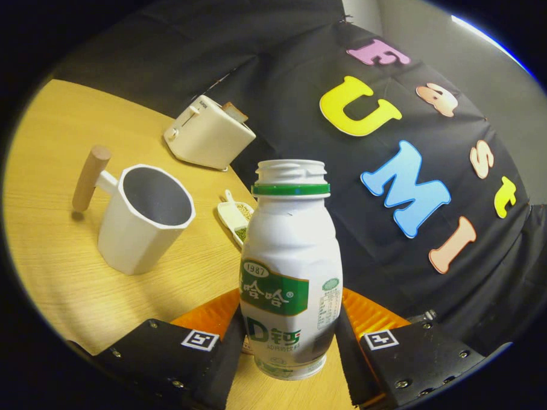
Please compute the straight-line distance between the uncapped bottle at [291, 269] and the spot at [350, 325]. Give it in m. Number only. 0.05
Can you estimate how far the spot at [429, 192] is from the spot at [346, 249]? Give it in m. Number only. 0.44
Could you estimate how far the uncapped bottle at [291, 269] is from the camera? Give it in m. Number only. 0.08
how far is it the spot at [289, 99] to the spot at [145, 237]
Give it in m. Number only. 0.90
